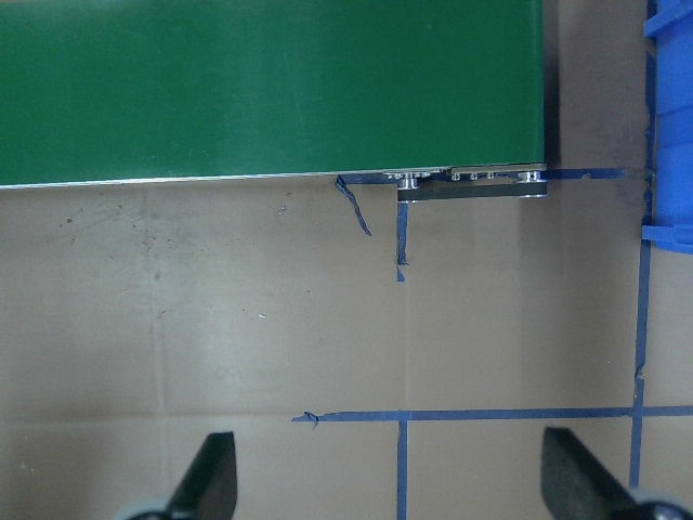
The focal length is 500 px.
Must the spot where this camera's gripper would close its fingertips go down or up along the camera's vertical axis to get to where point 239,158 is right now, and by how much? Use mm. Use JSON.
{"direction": "up", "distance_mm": 142}

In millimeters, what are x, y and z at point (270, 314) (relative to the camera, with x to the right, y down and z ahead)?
(-79, 55, 506)

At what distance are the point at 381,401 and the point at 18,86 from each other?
17.08 inches

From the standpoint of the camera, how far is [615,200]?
489 mm

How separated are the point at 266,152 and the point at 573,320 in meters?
0.338

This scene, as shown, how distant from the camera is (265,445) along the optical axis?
51.9 cm

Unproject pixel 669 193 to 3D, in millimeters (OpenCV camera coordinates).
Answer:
(295, -61, 461)

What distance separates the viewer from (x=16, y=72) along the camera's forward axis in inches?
16.44

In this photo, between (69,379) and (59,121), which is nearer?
(59,121)

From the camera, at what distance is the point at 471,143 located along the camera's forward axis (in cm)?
41.5

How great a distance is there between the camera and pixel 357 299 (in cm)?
50.3

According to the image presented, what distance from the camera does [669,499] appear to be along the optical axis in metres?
0.518

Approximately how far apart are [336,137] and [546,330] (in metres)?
0.283

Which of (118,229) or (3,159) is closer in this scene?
(3,159)

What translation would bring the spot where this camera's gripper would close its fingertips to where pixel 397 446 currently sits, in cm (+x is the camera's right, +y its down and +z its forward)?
(3.9, 13.4, 35.7)

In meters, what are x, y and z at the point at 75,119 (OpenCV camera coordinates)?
(-0.229, -0.117, 0.420)

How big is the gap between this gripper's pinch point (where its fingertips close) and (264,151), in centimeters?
30.9

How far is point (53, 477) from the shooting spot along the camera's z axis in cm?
52.6

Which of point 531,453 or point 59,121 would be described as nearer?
point 59,121

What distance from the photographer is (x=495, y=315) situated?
0.502 metres

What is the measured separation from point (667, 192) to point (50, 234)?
595 mm

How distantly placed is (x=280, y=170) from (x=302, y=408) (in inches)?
9.68

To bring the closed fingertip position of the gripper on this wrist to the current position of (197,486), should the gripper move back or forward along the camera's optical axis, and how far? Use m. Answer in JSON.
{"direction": "back", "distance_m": 0.045}

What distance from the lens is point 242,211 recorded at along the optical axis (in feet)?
1.626

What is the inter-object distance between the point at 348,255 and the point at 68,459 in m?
0.363
